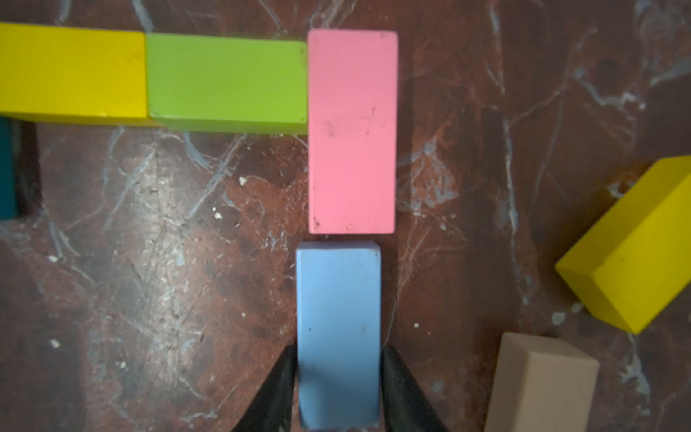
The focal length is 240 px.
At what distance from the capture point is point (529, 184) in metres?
0.099

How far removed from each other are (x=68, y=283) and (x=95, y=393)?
0.136ft

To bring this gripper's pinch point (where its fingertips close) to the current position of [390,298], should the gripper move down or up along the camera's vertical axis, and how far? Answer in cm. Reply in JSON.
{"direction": "up", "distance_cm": 2.0}

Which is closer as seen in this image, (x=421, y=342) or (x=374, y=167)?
(x=374, y=167)

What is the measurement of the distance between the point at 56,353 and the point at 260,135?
110 mm

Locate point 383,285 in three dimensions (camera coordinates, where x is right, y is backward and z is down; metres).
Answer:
(0.018, -0.098, 0.026)

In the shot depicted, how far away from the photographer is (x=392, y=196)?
0.081 metres

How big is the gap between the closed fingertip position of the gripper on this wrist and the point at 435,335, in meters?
0.041

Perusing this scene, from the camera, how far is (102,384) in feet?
0.310

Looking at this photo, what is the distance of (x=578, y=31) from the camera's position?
96 millimetres

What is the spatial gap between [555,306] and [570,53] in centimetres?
9.7

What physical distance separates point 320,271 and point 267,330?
0.038 metres

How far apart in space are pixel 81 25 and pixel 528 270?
190 millimetres

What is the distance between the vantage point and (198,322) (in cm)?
9.5

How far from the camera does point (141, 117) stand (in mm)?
77

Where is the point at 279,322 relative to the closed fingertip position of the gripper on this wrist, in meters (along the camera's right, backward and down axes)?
(-0.024, -0.002, -0.011)

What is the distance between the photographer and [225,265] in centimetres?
9.4

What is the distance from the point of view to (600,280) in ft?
0.287

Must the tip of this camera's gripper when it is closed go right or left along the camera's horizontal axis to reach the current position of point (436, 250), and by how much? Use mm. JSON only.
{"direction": "right", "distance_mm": 40}

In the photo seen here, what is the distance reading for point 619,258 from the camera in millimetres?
87

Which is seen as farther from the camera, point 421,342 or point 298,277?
point 421,342

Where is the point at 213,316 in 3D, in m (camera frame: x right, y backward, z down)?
(-0.049, -0.095, 0.036)

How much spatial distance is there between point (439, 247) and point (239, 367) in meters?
0.092

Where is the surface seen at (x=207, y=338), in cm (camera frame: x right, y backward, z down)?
(-5.1, -9.6, 4.5)
